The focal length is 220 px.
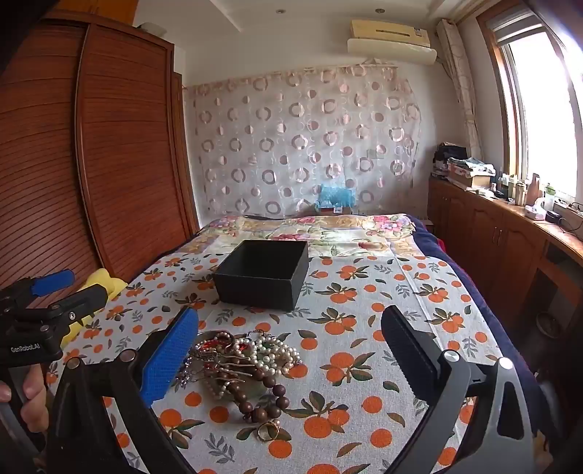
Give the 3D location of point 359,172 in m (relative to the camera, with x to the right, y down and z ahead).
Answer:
(0.662, -0.705, 2.005)

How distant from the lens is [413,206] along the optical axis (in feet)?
6.549

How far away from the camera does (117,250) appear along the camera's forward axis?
0.819 meters

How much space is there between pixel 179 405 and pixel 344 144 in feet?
7.125

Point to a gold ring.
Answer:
[269,432]

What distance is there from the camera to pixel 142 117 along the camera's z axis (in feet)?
2.866

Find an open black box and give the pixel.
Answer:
[262,272]

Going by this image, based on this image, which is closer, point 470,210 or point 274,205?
point 470,210

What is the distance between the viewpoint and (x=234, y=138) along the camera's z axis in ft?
6.614

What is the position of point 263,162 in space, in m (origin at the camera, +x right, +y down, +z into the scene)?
(-0.263, -0.820, 2.086)

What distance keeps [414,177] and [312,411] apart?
2245mm

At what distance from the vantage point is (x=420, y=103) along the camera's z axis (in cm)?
157.5

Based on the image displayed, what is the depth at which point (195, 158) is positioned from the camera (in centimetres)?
214.4

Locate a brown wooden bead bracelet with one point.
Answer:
(262, 397)

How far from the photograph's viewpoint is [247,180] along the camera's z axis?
86.08 inches

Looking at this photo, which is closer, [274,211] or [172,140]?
[172,140]

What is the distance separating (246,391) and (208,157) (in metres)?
2.359

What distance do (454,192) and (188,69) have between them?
291.0 cm

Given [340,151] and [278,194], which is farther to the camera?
[278,194]

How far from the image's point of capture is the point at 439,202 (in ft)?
5.598
